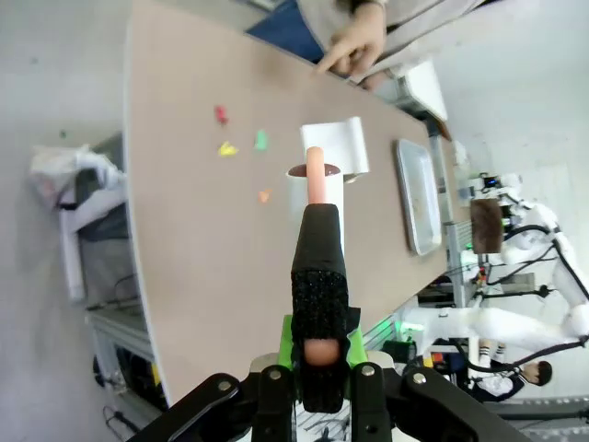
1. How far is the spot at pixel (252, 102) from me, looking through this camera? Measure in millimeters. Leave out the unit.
518
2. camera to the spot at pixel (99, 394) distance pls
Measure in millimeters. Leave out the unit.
927
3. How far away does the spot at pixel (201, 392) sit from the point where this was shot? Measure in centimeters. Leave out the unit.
8.9
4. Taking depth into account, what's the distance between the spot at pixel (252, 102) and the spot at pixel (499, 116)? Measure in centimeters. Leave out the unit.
373.0
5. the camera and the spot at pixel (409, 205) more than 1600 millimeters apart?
no
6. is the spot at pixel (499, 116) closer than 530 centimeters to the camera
yes
